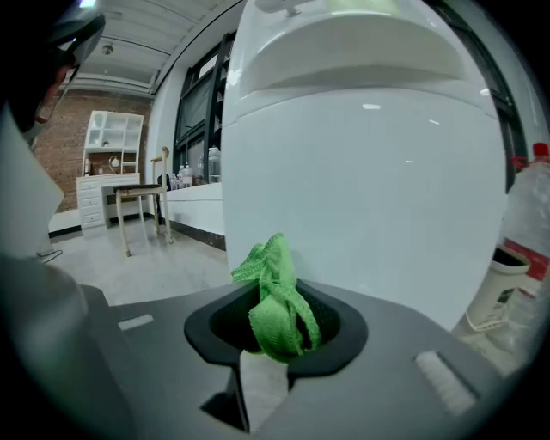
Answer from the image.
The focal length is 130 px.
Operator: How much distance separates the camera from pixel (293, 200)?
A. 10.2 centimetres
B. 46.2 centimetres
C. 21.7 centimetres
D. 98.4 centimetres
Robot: A
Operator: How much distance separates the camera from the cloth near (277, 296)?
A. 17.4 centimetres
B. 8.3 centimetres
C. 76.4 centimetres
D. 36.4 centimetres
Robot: B
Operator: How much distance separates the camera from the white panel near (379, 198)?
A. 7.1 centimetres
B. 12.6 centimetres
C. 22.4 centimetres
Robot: A
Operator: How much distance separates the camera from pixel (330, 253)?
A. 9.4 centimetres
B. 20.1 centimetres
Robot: A
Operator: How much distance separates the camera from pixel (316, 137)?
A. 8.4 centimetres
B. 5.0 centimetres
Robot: A
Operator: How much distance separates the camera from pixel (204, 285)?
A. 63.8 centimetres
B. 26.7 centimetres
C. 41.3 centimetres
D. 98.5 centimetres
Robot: C
